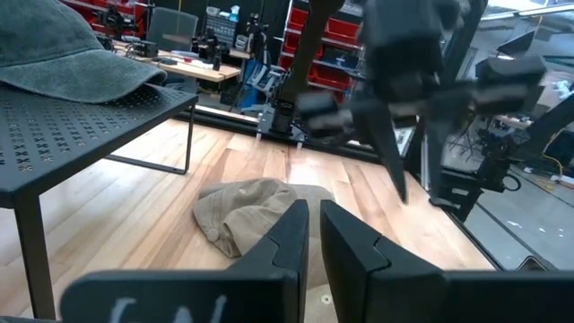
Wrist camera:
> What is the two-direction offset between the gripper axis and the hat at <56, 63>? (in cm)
27.0 centimeters left, then 5.2 centimeters up
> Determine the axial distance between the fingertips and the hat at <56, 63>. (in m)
approx. 0.242 meters
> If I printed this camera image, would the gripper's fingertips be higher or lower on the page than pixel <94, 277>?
higher
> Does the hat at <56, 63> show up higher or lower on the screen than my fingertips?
higher
